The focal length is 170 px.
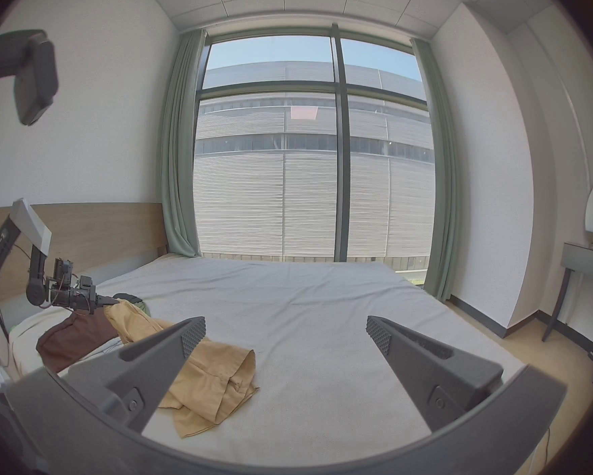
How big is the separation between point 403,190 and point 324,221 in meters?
0.81

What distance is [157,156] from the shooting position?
4.020ft

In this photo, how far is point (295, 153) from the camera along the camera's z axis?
57.81 inches

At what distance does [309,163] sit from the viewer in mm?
1488

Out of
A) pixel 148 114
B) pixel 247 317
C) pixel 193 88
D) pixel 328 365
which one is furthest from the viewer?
pixel 193 88

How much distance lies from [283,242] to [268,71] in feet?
5.70

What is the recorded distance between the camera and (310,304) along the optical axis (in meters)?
0.79

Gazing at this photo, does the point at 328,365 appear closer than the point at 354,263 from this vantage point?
Yes

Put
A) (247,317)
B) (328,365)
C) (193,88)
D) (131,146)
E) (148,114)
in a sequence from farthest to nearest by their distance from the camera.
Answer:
(193,88) → (148,114) → (131,146) → (247,317) → (328,365)

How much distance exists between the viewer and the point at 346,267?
1313 mm

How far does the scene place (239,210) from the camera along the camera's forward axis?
1499mm

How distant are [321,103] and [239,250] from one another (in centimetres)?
159.8

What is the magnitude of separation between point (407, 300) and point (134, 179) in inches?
79.51

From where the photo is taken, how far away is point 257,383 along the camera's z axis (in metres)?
0.36

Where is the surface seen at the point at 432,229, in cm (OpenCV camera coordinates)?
(134.9, -6.5, 148.8)

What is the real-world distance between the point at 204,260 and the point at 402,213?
178.9 centimetres

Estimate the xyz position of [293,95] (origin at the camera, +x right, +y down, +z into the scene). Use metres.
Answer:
(-0.006, -1.367, 1.389)

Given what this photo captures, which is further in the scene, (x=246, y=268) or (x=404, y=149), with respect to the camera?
(x=404, y=149)

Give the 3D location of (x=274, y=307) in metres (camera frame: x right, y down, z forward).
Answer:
(-0.094, 0.310, 0.741)

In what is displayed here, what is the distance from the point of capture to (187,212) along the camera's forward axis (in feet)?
4.38

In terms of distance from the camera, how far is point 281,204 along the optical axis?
4.993 feet

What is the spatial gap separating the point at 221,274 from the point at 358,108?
1.85 meters
